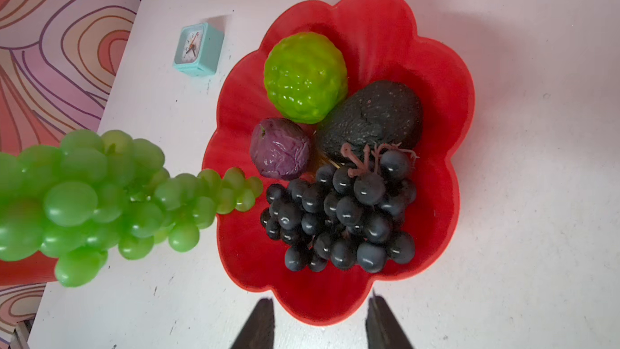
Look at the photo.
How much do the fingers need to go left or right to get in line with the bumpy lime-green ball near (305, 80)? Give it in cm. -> left 1.8 centimeters
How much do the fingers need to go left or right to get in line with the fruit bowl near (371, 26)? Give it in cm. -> right 3.9 centimeters
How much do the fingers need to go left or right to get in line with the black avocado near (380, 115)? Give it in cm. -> right 3.9 centimeters
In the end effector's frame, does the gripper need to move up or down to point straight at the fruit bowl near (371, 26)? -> up
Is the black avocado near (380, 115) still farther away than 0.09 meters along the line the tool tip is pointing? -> yes
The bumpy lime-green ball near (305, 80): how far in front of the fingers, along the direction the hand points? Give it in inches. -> ~7.3 inches
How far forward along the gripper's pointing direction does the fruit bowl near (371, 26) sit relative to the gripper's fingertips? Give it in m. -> ~0.217 meters
